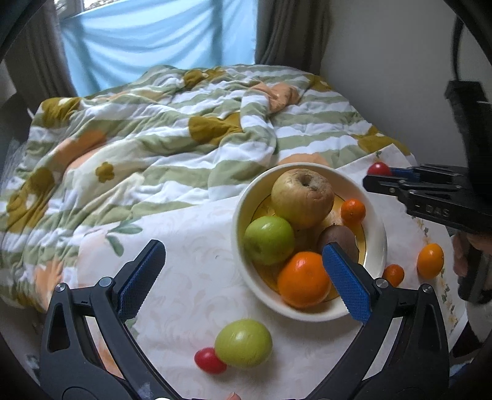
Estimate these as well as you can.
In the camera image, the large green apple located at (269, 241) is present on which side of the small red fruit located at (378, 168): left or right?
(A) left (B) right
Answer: A
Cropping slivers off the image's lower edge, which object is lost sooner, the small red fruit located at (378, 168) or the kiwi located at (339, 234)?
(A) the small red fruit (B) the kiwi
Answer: B
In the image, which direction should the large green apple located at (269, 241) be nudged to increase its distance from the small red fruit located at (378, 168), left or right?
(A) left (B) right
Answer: A
